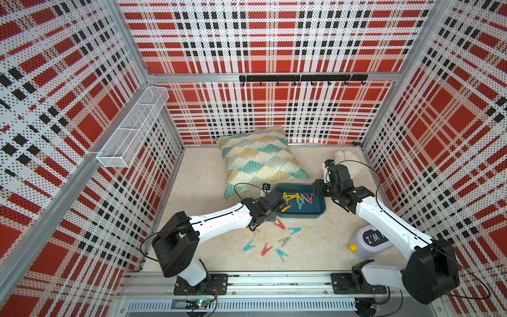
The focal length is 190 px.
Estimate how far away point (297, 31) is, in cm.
78.6
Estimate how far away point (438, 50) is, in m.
0.748
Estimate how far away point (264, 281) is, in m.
0.765
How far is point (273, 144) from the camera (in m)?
1.024
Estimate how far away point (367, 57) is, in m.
0.864
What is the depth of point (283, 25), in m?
0.772
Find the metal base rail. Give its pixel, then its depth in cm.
(250, 295), 73.6 cm
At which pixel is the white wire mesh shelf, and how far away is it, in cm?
(122, 148), 70.6 cm
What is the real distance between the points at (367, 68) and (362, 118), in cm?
29.9
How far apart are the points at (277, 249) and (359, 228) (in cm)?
35.4
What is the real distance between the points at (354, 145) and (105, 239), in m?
1.354
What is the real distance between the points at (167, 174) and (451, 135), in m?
1.330
